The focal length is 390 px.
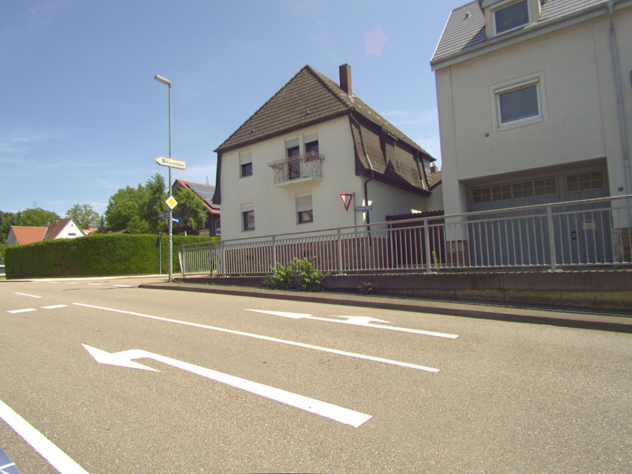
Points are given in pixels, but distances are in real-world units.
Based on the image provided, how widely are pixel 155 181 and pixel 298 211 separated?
18.5m

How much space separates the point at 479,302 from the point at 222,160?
16.7m

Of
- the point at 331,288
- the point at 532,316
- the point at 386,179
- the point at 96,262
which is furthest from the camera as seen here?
the point at 96,262

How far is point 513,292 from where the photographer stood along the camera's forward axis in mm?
8356

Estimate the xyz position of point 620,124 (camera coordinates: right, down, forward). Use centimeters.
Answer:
(896, -323, 1232)

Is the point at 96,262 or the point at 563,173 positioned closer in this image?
the point at 563,173

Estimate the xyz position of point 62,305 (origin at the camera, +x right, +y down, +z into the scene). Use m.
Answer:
(-7.33, 1.92, 10.90)

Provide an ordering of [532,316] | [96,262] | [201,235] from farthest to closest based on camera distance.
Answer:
[201,235] > [96,262] > [532,316]

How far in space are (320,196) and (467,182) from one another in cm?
616

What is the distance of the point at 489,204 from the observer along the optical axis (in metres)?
15.7

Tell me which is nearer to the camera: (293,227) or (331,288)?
(331,288)

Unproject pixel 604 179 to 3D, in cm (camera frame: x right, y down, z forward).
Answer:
(954, -187, 1381)

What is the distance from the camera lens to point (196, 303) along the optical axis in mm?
10611

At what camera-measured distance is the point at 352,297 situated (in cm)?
1016

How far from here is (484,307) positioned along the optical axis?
8.21m

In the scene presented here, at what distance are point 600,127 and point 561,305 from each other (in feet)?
25.0

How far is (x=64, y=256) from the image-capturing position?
87.6ft

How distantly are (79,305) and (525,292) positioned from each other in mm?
11422

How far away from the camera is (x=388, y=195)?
19.4 meters

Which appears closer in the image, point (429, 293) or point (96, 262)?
point (429, 293)

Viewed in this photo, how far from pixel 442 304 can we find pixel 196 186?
36111 millimetres

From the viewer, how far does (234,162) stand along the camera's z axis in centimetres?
2137

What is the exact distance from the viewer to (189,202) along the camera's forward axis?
33.5 meters
